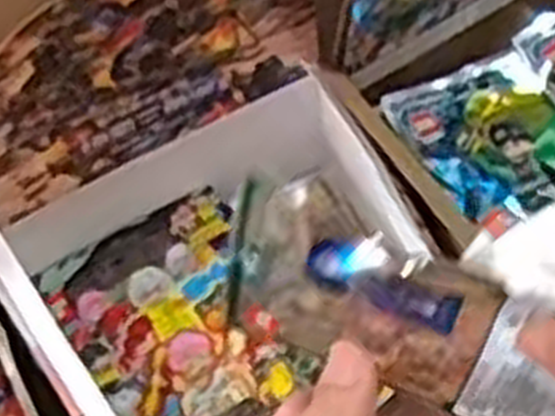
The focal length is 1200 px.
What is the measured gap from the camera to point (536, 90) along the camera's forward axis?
70.3 centimetres

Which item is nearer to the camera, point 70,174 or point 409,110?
point 70,174

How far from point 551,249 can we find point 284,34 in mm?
286

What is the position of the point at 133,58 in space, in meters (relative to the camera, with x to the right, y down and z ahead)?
(-0.068, -0.071, 0.587)

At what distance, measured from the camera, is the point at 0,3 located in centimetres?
59.3

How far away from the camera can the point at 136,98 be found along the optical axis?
61.1cm

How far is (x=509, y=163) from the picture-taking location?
676mm

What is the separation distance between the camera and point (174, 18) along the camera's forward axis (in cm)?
57.9

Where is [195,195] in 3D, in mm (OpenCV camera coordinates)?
(-47, -7, 697)

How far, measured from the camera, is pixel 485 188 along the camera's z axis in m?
0.668

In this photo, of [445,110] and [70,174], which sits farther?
[445,110]

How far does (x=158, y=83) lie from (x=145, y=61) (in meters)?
0.018

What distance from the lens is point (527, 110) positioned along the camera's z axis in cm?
69.7

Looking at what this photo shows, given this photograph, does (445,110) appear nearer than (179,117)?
No

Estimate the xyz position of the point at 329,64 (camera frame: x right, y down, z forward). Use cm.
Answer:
(2.8, -7.7, 64.8)

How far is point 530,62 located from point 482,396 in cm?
30.2

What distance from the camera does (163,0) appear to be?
563 mm

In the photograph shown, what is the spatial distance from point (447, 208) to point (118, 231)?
19.7 cm

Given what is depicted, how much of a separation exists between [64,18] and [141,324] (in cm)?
19.0

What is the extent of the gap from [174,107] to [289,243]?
213 mm

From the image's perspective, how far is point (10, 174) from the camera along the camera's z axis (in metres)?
0.608
